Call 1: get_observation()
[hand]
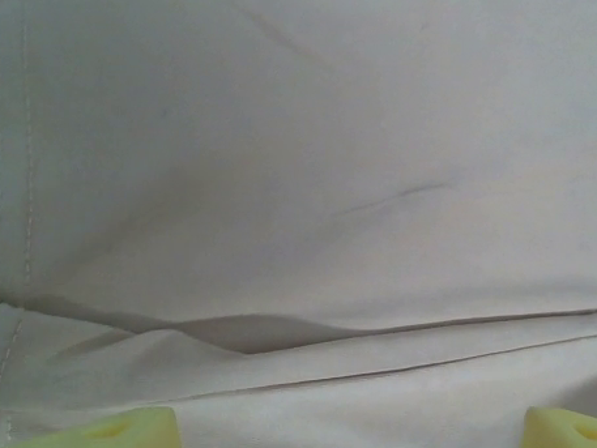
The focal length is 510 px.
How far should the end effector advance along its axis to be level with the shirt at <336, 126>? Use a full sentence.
The forward offset of the shirt at <336, 126> from the gripper's fingertips along the gripper's axis is 0.089 metres.
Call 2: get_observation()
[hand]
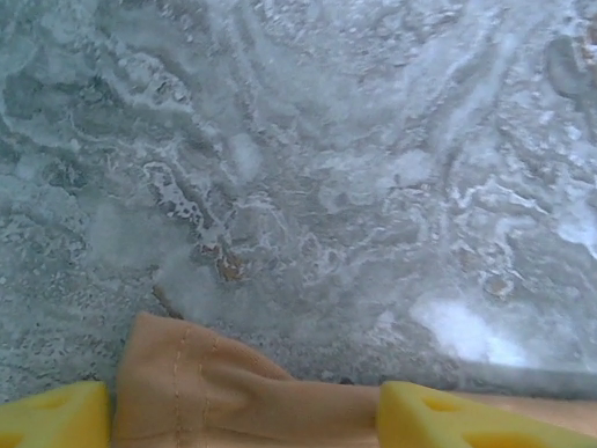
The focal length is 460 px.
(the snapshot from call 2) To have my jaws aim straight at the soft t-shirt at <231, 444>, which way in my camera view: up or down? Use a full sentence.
To be aimed dead at the soft t-shirt at <231, 444>, I should move in my camera view down.
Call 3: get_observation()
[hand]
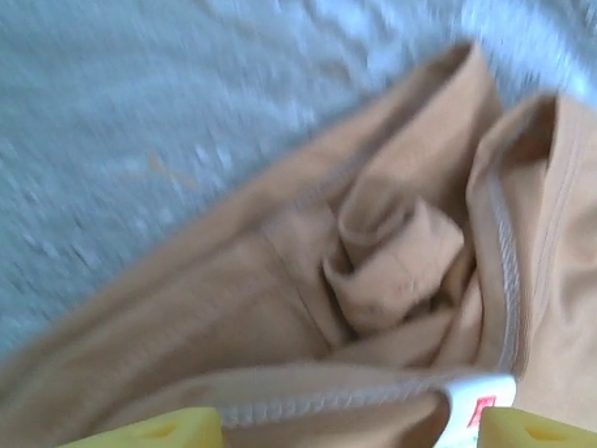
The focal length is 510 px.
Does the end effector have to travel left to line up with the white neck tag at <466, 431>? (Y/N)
N
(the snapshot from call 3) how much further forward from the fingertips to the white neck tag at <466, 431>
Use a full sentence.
Only counting the approach direction, the white neck tag at <466, 431> is forward of the fingertip plane by 0.022 metres.
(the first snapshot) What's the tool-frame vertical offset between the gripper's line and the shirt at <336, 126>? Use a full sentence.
Viewed through the wrist-mounted camera, the shirt at <336, 126> is displaced vertically from the gripper's boresight by 0.036 metres up.
